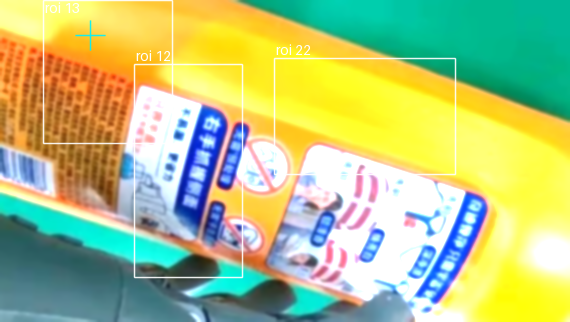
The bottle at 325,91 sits 5.8 inches from the camera.
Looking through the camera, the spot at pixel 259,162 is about 5.8 inches away.
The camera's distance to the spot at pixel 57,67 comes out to 5.6 inches.
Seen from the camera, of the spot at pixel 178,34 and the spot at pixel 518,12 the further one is the spot at pixel 518,12.
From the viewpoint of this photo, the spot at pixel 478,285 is 6.2 inches away.
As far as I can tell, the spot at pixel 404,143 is 5.9 inches from the camera.
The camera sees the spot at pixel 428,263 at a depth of 6.2 inches.
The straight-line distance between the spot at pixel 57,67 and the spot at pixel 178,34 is 1.3 inches.
